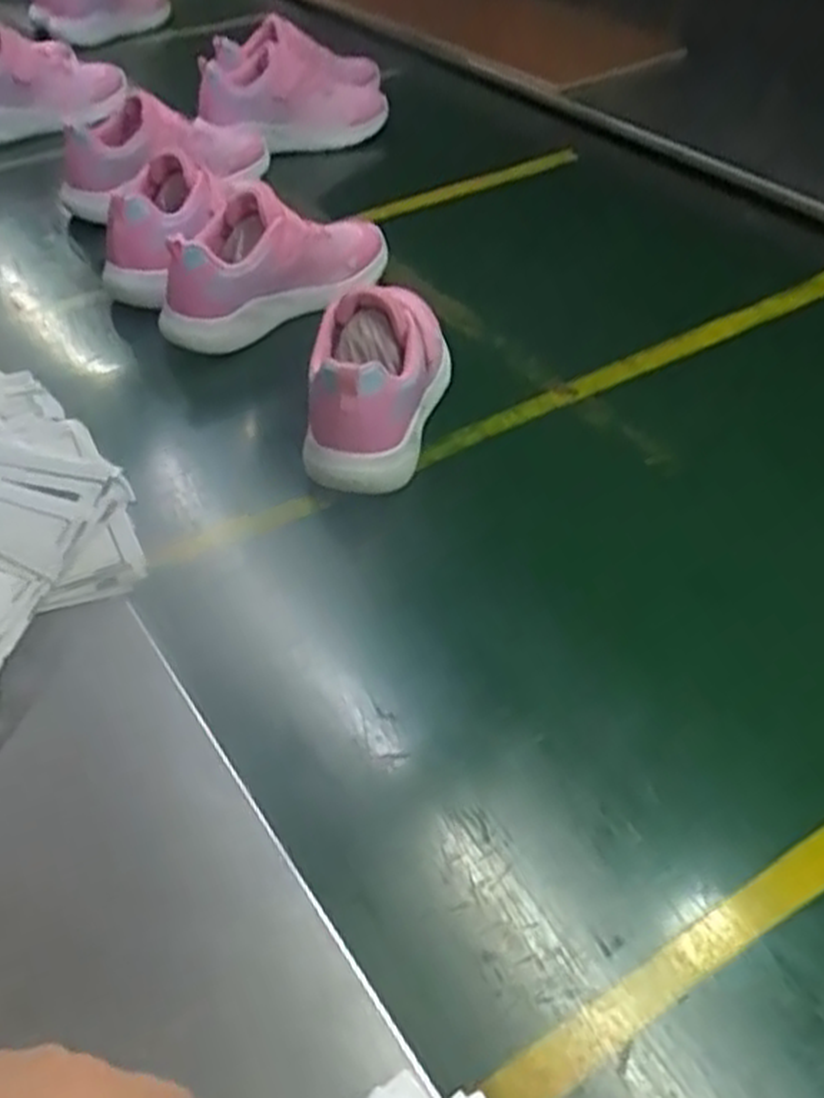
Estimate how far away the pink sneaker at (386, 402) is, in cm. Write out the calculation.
Edge pixels: (377, 285), (377, 493)
True size across the line of sight ~ 14.9 cm
Apparent size = 493 - 285 = 208 px
Focal length ~ 930 px
Distance = focal length * true size / apparent size = 930 * 14.9 / 208 = 66.6 cm
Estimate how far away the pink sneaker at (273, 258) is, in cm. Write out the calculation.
Edge pixels: (161, 334), (377, 226)
True size across the line of sight ~ 20.6 cm
Apparent size = sqrt((377 - 161)**2 + (334 - 226)**2) = 241 px
Distance = focal length * true size / apparent size = 930 * 20.6 / 241 = 79.5 cm
